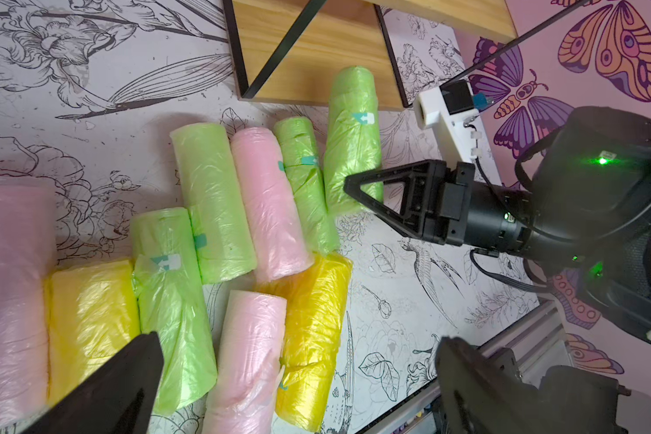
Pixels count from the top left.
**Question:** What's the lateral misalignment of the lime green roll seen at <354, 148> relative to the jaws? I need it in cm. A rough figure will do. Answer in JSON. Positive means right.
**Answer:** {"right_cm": 5}

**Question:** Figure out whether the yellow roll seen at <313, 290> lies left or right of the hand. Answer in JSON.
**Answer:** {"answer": "right"}

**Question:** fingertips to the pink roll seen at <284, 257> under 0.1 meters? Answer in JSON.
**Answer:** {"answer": false}

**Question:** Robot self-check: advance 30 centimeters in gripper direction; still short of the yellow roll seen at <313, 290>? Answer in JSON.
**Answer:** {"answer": false}

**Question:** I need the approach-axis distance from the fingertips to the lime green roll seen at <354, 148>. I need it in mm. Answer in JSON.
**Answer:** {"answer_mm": 218}

